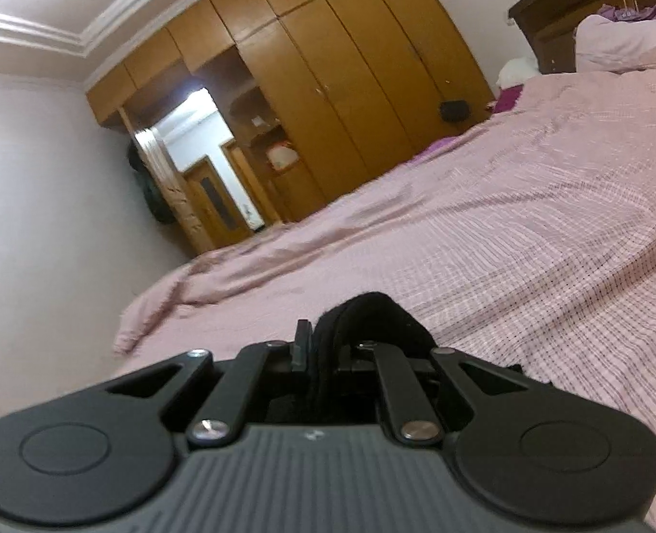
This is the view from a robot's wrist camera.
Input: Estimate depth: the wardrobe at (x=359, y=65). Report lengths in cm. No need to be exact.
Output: approximately 243 centimetres
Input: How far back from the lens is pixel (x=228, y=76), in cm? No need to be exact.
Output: approximately 280 centimetres
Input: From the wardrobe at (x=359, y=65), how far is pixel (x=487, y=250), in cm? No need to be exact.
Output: approximately 249 centimetres
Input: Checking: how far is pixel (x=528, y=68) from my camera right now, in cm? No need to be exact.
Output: approximately 145 centimetres
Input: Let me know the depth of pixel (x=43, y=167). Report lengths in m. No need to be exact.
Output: approximately 1.90 metres
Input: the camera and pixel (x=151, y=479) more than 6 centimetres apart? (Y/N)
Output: N
